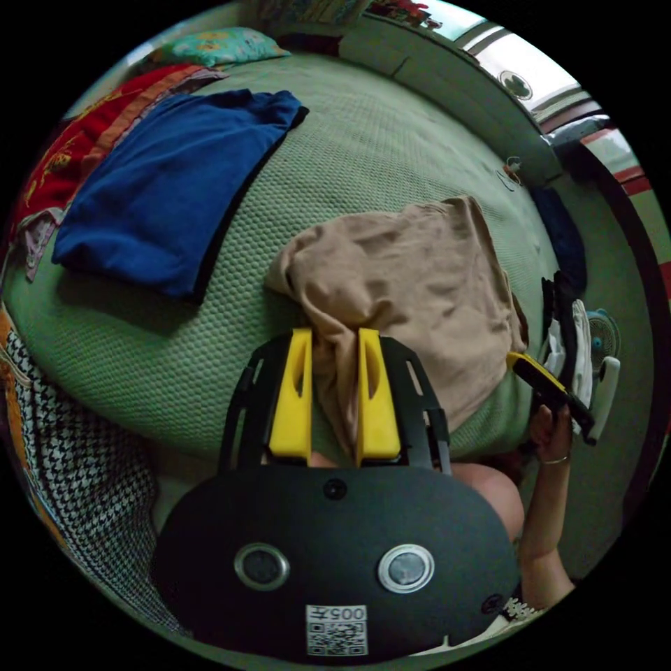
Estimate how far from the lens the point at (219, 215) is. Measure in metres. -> 0.147 m.
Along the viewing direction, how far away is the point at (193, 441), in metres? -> 0.173 m.
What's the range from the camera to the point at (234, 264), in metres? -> 0.181 m.
